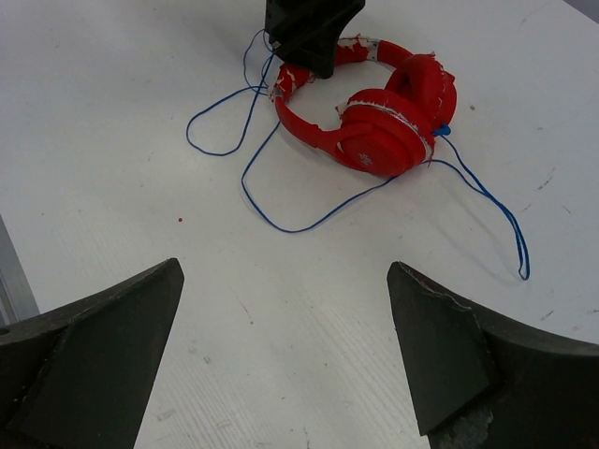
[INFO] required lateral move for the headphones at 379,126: Right
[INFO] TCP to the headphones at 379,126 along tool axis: 7.4 inches
